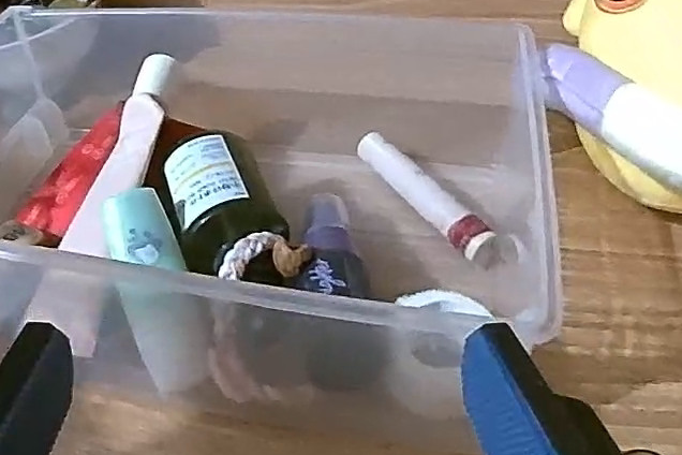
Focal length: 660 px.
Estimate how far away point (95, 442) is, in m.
0.213
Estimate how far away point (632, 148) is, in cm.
20.4
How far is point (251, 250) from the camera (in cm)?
22.7
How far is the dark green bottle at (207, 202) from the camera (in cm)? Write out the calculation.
Real span ~ 3.7 cm
Edge pixels: (174, 220), (261, 176)
Span in pixels = sqrt((261 - 174)**2 + (220 - 176)**2) = 97 px
Depth = focal length * real span / span in pixels = 660 * 3.7 / 97 = 25.2 cm
